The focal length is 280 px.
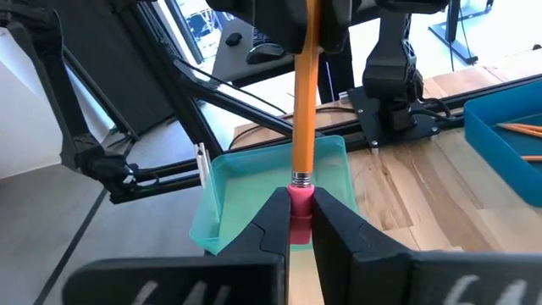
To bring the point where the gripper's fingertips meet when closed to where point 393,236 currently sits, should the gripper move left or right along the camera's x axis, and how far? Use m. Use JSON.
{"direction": "right", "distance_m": 0.157}

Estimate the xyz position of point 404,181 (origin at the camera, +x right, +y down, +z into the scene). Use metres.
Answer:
(0.213, 0.047, 0.457)

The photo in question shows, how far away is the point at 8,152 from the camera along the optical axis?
2515mm

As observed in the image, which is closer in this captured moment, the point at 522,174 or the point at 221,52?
the point at 522,174

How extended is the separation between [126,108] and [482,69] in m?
2.660

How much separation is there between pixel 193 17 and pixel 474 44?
282.6 cm

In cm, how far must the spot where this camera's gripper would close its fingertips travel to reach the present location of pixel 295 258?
33.4

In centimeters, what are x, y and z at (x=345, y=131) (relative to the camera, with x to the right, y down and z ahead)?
(14.6, -4.6, 58.1)

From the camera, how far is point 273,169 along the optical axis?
549 mm

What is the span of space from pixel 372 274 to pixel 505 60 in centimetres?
77.4

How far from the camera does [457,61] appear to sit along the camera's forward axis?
209.2cm

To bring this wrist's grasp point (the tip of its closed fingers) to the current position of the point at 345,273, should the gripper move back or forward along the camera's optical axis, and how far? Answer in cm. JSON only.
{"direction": "back", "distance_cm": 4.2}

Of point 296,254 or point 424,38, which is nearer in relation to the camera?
point 296,254

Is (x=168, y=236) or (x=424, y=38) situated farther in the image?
(x=424, y=38)

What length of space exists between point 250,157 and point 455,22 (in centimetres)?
249.7

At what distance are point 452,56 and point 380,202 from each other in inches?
89.10

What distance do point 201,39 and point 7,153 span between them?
2249 mm

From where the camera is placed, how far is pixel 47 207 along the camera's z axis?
2.170 m

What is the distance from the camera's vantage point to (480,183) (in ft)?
1.364

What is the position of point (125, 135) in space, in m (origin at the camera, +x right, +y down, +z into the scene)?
(-1.515, -0.186, 2.747)

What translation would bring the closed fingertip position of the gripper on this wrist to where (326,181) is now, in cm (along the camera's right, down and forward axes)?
(8.0, 3.2, 38.9)

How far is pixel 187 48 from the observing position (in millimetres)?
3251

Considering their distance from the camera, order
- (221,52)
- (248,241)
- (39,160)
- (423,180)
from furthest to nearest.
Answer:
(39,160) → (221,52) → (423,180) → (248,241)

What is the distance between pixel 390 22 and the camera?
0.423 metres

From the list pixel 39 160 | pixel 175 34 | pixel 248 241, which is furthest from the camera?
pixel 175 34

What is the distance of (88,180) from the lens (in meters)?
2.281

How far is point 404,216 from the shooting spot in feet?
1.353
